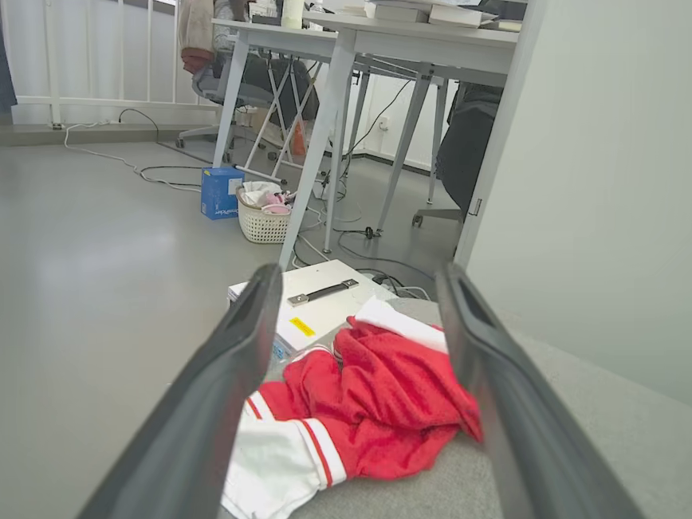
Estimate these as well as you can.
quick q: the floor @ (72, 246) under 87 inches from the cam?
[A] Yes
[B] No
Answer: A
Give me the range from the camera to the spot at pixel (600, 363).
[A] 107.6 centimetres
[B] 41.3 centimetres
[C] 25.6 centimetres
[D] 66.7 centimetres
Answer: D
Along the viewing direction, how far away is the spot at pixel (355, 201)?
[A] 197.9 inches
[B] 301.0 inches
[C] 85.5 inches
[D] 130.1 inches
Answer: C
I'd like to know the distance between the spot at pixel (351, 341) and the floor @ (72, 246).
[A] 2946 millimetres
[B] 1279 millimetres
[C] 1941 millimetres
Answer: B
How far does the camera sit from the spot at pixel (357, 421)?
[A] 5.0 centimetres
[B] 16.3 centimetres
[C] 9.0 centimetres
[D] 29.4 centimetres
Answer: D
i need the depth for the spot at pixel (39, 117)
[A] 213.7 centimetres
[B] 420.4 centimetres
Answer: A
